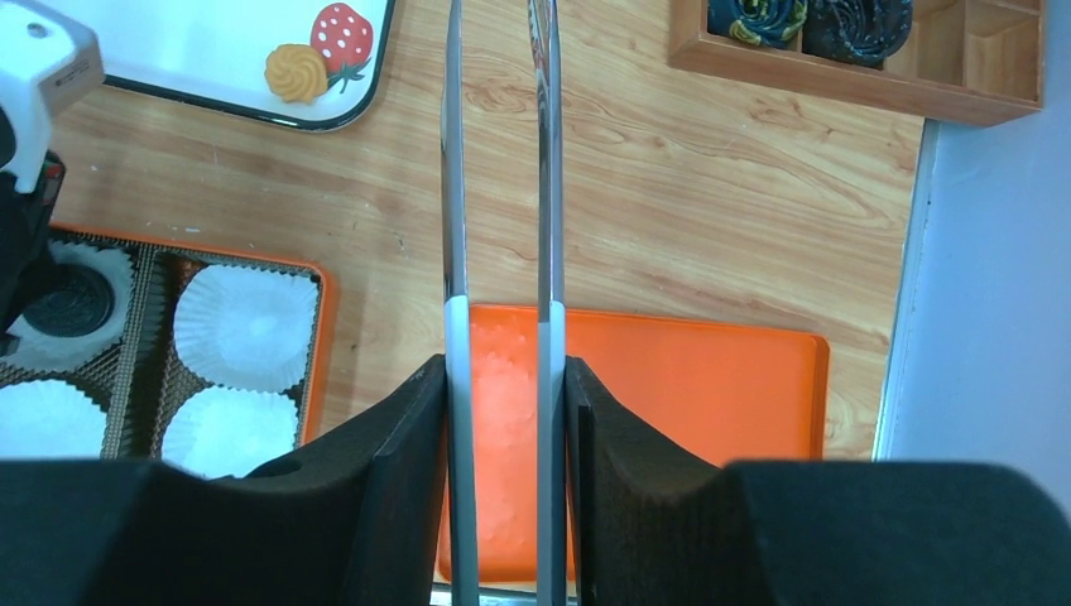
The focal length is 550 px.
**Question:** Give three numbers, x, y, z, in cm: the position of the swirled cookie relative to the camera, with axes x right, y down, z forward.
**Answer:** [-16.3, -15.8, 37.5]

